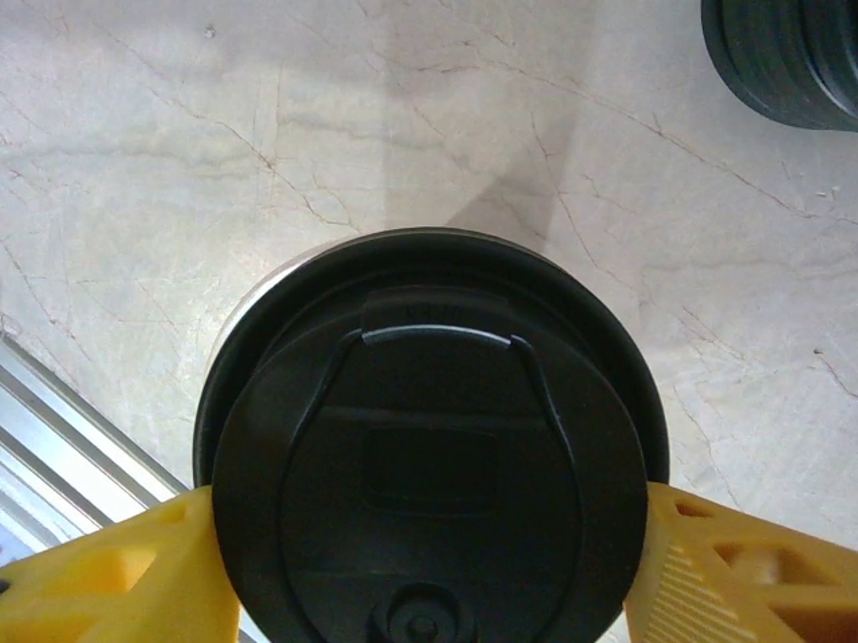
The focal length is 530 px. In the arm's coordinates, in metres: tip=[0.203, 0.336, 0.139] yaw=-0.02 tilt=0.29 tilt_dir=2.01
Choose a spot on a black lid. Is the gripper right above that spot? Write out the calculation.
Black lid: pixel (429, 457)
Where the gripper would land: (431, 521)
Offset right in the picture: about 0.001 m
Offset up in the picture: about 0.017 m
Picture right, in the arm's axes = (cos(yaw), sin(yaw)) = (cos(-0.02), sin(-0.02)) = (1.000, -0.020)
Picture up, in the arm's axes = (-sin(yaw), cos(yaw)) = (0.020, 1.000)
Move = offset right * picture right + offset up * picture up = 0.001 * (1.000, -0.020) + 0.017 * (0.020, 1.000) = (0.001, 0.017) m
Target = tip + move = (0.203, 0.336) + (0.001, 0.017) = (0.204, 0.353) m
Length of the move = sqrt(0.001^2 + 0.017^2) = 0.017 m
Lined up (within 0.02 m)? 0.017 < 0.02, so yes
